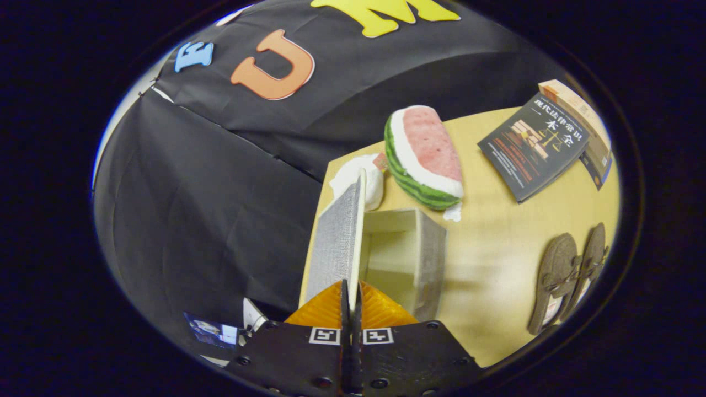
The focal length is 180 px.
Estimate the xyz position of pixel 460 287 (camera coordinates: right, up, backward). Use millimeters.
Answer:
(198, -192, -263)

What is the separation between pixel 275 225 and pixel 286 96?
0.735 m

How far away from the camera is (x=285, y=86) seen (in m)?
0.471

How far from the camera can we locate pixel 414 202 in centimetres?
41.8

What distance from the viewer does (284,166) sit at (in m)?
0.892

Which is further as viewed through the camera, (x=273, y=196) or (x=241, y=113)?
(x=273, y=196)

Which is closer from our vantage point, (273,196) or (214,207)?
(214,207)

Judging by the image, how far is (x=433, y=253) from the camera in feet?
0.771

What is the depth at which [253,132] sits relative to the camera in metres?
0.691

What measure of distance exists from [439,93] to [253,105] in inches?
28.27

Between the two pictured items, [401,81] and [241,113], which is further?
[241,113]

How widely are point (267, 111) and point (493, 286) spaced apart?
95.2 cm

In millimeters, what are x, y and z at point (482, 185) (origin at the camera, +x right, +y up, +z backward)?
(270, 40, -315)

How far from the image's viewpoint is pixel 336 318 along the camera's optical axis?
83 millimetres

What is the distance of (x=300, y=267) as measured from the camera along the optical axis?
1.002m

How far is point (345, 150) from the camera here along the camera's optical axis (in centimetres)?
76.5

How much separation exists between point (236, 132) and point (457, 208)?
99.6 cm
